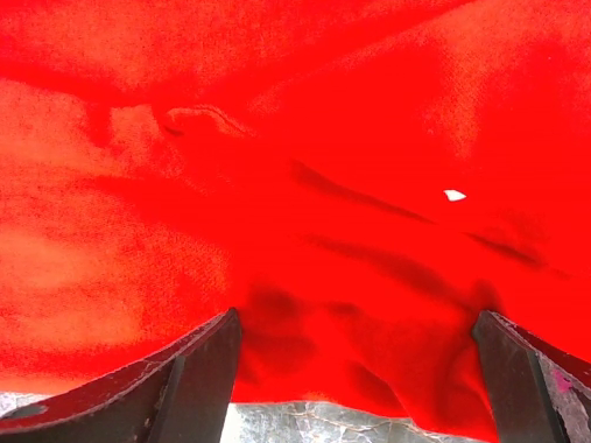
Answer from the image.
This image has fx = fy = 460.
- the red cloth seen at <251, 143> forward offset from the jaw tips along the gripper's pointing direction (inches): 1.4
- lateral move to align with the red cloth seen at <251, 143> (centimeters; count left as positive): 3.2
